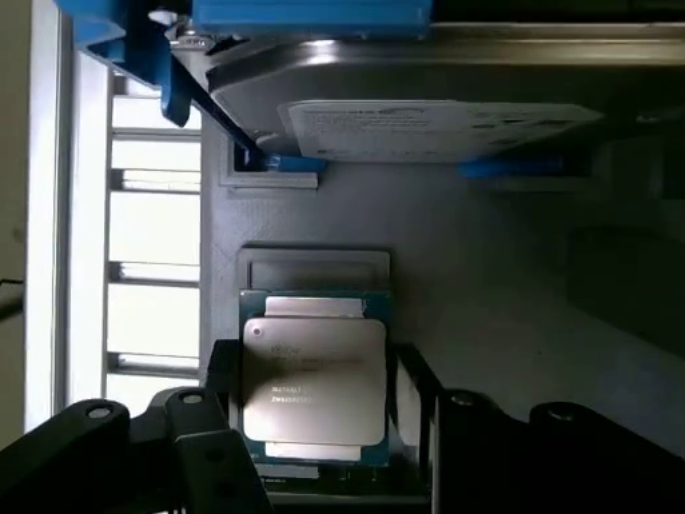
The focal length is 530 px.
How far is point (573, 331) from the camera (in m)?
0.20
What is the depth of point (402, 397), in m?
0.13
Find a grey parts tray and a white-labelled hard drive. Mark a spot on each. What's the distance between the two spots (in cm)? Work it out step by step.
Grey parts tray: pixel (514, 281), depth ≈ 20.3 cm
White-labelled hard drive: pixel (434, 107), depth ≈ 9.2 cm
Offset in the image plane ≈ 8.0 cm
Depth offset = 20.3 − 9.2 = 11.1 cm
Straight-line distance = √(offset in the image plane² + depth offset²) = √(8.0² + 11.1²) = 13.7 cm
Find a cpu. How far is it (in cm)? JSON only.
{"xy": [315, 377], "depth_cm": 14.3}
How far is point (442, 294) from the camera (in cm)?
20.6
